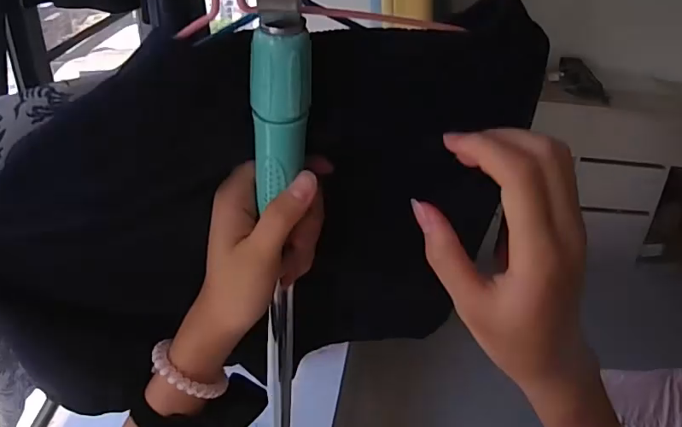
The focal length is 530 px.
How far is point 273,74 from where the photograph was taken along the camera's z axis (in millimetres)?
235

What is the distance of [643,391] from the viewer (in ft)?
3.850

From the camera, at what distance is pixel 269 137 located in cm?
26.5

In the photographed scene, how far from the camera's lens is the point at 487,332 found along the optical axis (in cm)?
24.9

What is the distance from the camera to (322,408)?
48.18 inches

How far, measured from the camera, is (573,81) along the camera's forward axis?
194.7cm

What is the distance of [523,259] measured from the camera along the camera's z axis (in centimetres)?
22.3

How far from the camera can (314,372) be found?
1296 mm

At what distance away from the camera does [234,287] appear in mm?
292
